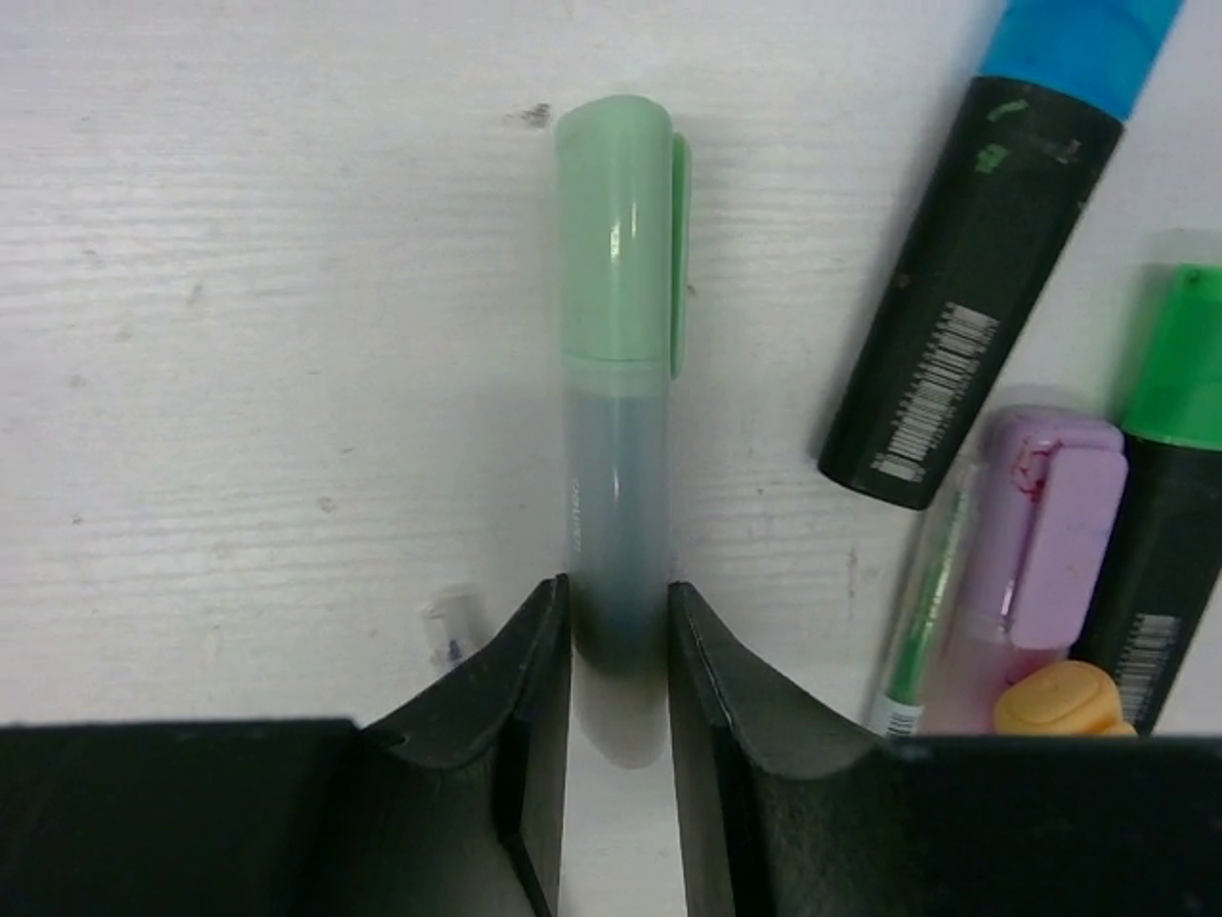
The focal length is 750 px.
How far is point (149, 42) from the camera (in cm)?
12.5
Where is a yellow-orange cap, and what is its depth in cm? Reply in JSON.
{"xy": [1058, 705], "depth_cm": 14.0}
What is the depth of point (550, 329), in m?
0.14
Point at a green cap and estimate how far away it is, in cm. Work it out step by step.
Location: (1182, 365)
Opposite edges: (1171, 283), (1171, 444)
Apparent size = 444 - 283 = 161 px
Physical size ≈ 3.0 cm
Depth = focal length · physical size / apparent size = 750 · 3.0 / 161 = 14.0 cm
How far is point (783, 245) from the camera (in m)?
0.14
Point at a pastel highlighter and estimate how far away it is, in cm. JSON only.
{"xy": [613, 495], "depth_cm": 12.6}
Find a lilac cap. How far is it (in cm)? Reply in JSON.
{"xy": [1047, 526], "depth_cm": 14.1}
